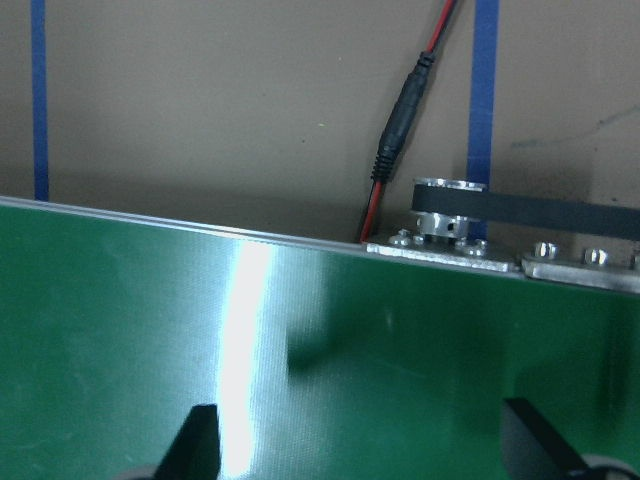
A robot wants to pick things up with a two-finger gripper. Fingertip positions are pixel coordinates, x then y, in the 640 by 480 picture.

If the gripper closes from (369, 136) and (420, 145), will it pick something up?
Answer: Yes

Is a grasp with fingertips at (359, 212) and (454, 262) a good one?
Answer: No

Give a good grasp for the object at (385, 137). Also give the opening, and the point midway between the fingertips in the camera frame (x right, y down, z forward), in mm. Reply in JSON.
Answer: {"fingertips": [[358, 134], [424, 159]], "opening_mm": 33, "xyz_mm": [30, -42, 215]}

